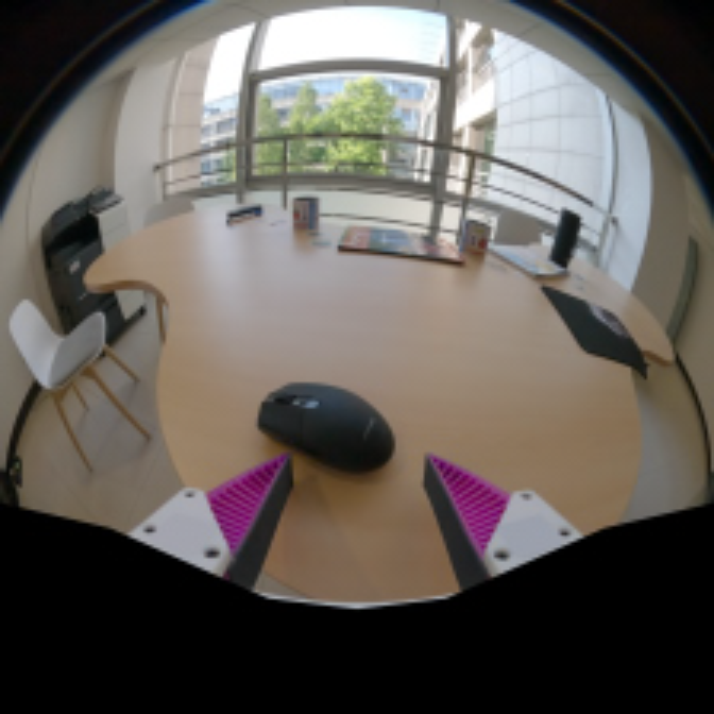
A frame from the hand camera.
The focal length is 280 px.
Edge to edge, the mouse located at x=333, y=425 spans 2.2 inches.
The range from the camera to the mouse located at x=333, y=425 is 7.6 inches.
